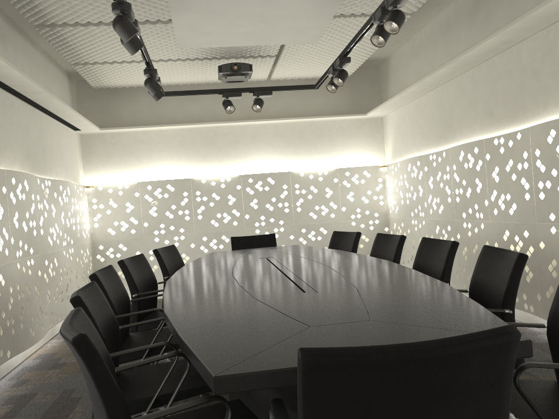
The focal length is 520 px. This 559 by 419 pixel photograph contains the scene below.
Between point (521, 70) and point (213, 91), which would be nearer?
point (521, 70)

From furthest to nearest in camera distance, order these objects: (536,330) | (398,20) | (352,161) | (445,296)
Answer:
(352,161)
(536,330)
(398,20)
(445,296)

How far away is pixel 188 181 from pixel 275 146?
45.6 inches

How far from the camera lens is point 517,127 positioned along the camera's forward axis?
377 centimetres

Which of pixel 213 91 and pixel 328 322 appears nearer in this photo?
pixel 328 322

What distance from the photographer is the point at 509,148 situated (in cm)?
380

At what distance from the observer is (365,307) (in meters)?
1.71

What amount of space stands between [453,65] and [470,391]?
3690mm

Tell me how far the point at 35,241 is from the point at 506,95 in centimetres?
382

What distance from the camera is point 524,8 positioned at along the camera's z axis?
141 inches

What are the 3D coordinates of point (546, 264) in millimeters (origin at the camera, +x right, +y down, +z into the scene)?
(1764, 366, 3457)

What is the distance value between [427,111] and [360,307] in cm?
399

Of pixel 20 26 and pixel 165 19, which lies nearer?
pixel 165 19

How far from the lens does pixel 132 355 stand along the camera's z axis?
2.48m

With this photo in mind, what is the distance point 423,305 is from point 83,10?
10.6 ft

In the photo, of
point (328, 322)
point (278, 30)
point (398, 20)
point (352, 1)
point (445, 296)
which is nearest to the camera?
point (328, 322)

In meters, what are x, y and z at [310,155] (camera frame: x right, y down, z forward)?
(0.38, -0.67, 6.50)

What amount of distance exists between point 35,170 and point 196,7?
239cm

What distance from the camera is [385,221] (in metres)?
6.48

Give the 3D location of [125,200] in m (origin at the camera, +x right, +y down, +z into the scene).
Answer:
(-1.80, -0.11, 6.08)

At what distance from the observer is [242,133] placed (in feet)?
21.0

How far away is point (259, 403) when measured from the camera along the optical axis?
1877 mm

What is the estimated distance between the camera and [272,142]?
6438 millimetres
